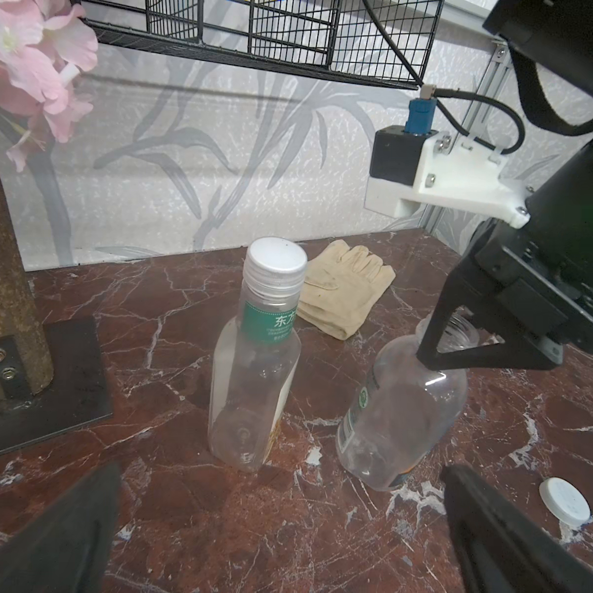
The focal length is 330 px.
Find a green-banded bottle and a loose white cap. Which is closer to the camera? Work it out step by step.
Green-banded bottle: at (257, 360), depth ≈ 23.4 cm
Loose white cap: at (565, 500), depth ≈ 33.6 cm
Depths: 23.4 < 33.6
Closer: green-banded bottle
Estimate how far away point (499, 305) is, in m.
0.173
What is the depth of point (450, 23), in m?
0.598
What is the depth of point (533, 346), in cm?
17.0
